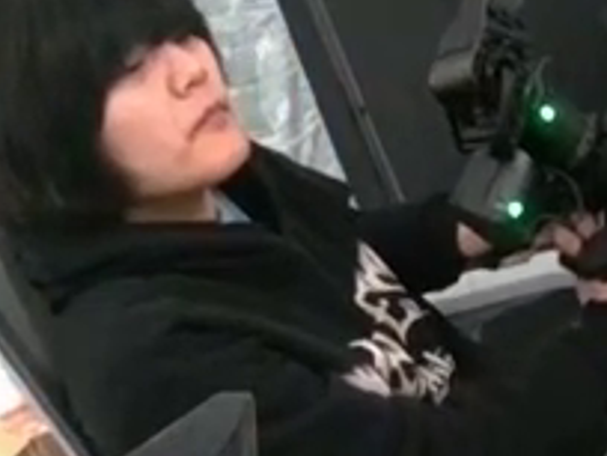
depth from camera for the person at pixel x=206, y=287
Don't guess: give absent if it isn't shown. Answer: 25.2 inches
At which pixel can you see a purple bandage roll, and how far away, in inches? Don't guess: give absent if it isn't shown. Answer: absent
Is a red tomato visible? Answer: no
